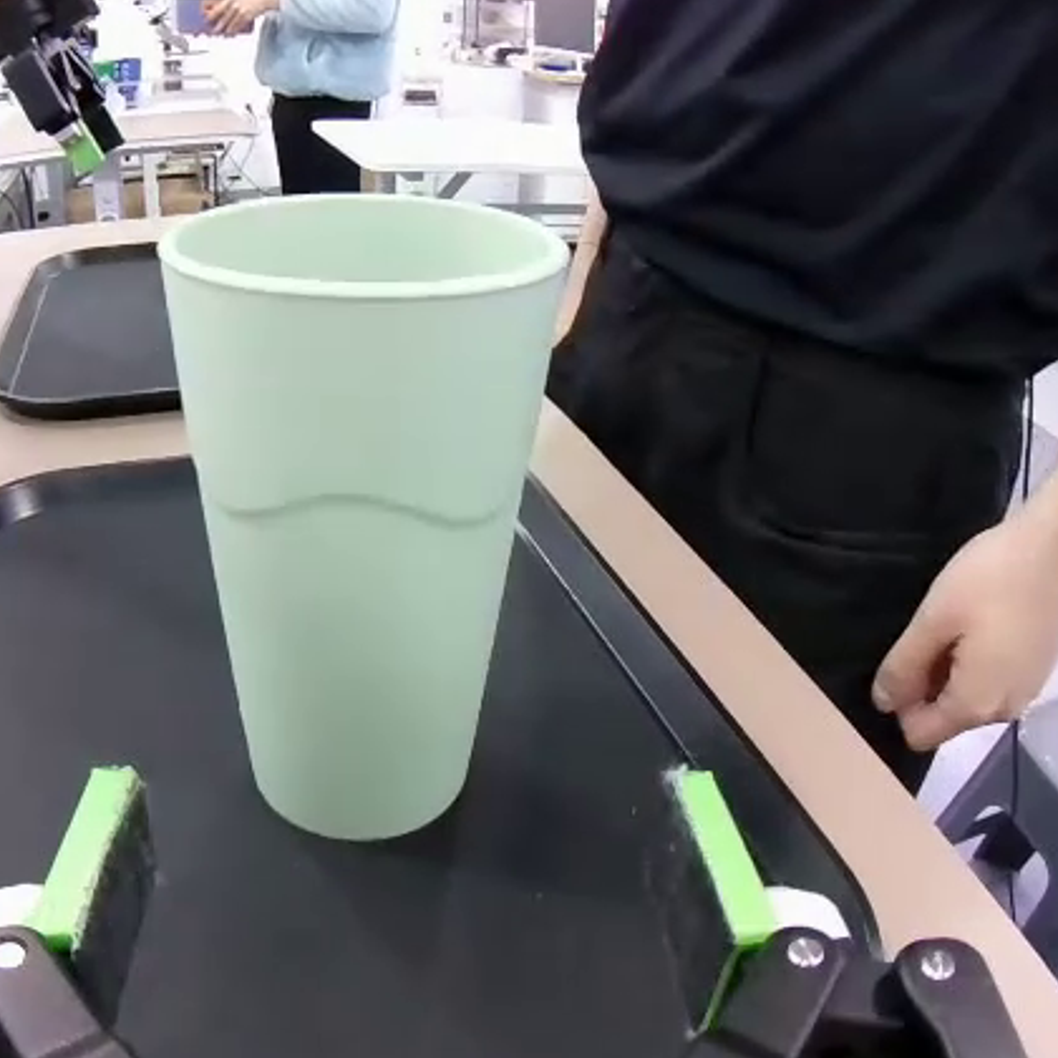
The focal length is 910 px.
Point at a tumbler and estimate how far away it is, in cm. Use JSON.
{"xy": [361, 512], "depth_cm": 18.2}
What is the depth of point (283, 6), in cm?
180.3
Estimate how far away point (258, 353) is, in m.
0.16
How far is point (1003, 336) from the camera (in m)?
0.35
